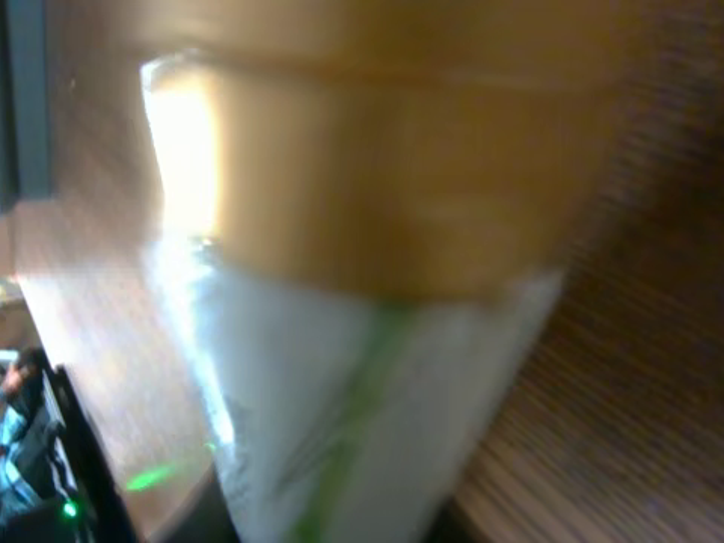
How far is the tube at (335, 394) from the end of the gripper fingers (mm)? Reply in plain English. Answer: About 35 millimeters.
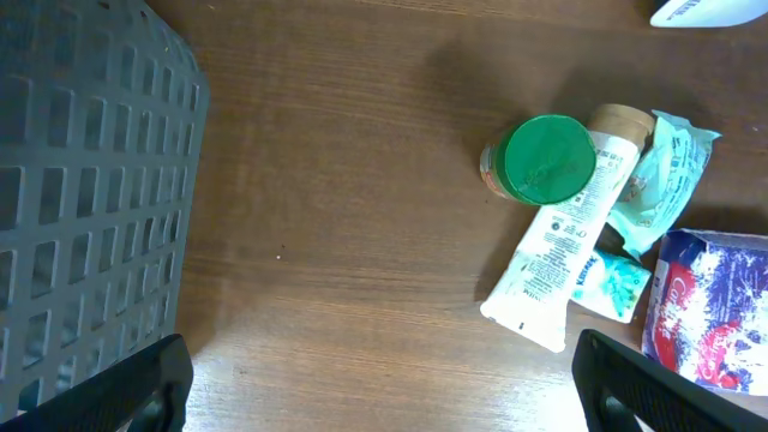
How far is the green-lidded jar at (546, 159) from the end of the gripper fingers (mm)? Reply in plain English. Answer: About 228 millimeters.
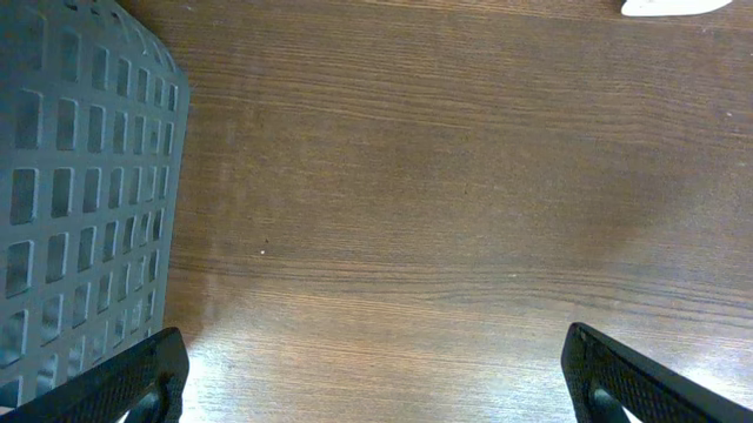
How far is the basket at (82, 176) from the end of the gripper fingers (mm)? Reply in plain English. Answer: About 225 millimeters.
